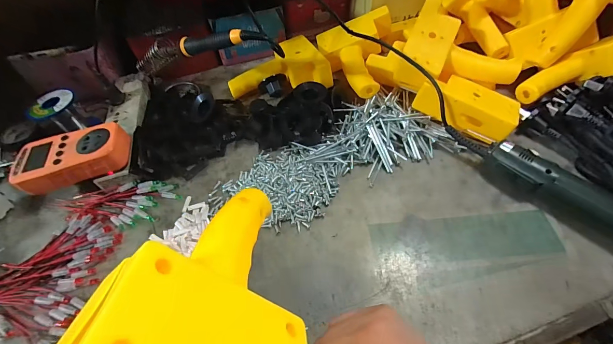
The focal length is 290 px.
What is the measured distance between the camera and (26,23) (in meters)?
0.552

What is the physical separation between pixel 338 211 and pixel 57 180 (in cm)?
34.3

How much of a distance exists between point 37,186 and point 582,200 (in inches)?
24.74

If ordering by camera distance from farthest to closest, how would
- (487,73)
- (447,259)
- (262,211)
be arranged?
(487,73) → (447,259) → (262,211)

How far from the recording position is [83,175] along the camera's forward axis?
0.362 metres

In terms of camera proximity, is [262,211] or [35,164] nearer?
[262,211]

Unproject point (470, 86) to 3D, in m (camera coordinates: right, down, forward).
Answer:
(0.223, -0.116, 0.401)

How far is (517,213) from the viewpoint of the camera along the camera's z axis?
13.74 inches

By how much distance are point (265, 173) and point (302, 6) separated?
12.72 inches

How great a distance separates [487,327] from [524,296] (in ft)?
0.175

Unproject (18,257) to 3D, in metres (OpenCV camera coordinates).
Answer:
(-0.340, 0.101, 0.348)

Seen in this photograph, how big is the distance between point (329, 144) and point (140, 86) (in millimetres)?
327

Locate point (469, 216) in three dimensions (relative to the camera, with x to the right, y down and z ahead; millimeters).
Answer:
(194, 53, 351)

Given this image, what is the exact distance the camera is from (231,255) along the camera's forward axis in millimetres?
168

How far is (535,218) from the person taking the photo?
1.127 feet

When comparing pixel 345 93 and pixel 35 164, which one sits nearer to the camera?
pixel 35 164

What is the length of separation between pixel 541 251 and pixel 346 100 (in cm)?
30.9

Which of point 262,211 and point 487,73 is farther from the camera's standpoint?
point 487,73

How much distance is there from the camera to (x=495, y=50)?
1.481ft

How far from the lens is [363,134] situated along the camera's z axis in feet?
1.345

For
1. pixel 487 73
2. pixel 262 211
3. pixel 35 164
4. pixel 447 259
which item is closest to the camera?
pixel 262 211

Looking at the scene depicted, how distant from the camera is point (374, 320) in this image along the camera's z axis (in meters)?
0.173

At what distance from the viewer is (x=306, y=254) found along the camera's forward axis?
1.103 feet
